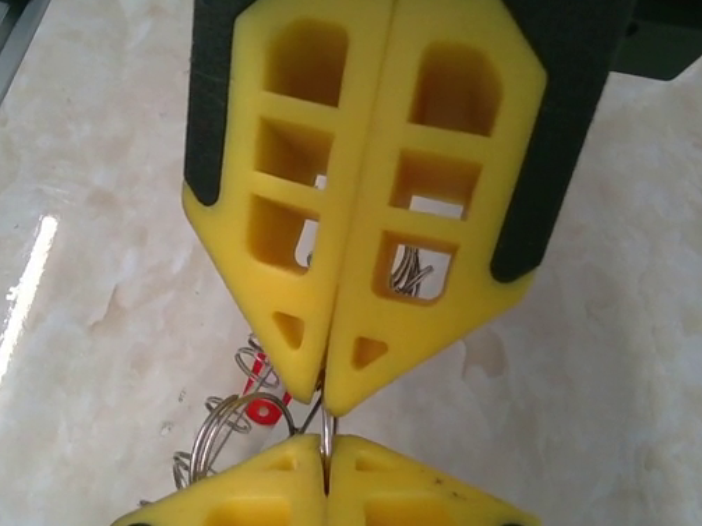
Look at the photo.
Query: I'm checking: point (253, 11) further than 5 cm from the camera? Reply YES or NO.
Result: YES
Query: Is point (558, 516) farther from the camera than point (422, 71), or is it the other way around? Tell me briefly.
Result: Farther: point (558, 516)
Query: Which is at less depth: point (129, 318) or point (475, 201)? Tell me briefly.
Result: Point (475, 201), I think.
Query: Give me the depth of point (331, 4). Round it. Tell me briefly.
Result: Estimated at 7 cm.
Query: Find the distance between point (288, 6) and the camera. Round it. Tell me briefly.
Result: Around 7 cm.
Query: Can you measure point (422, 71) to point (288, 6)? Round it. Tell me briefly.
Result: It's about 2 cm.
